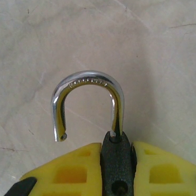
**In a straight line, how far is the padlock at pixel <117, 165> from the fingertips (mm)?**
20 millimetres

